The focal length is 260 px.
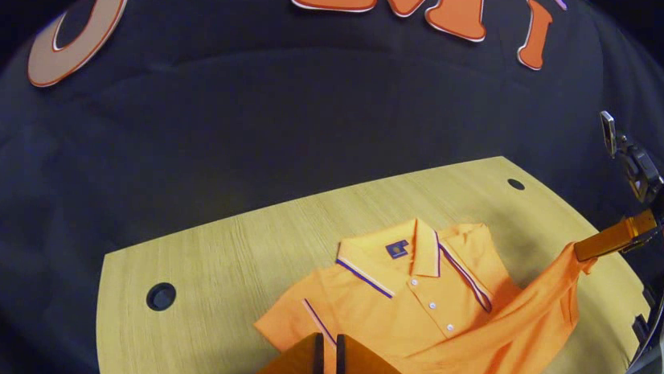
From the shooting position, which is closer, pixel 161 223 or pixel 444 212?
pixel 161 223

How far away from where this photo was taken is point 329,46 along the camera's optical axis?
32.8 centimetres

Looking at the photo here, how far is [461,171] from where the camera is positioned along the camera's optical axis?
0.646 m

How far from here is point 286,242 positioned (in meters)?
0.411

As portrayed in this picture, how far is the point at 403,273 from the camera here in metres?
0.344

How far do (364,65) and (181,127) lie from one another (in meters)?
0.289

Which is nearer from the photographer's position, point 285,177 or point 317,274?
point 317,274

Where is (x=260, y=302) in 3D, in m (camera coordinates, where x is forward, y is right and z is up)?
(0.306, -0.098, -0.173)

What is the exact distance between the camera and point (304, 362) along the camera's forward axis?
92 millimetres

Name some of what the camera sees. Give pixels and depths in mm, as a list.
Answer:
- pale wood-grain table (195,298): 302 mm
- orange short-sleeved polo shirt (428,304): 300 mm

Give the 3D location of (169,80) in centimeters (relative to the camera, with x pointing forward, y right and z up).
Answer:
(26.0, -20.6, 16.9)

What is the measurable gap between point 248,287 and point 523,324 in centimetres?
40.1

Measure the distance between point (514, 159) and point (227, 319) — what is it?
1.026 metres

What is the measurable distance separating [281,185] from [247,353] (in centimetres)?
32.7

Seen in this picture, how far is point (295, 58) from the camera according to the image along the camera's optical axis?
0.319m

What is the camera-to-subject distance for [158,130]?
0.966 ft

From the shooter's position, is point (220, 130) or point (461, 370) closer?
point (461, 370)

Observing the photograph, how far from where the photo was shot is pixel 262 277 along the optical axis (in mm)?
345
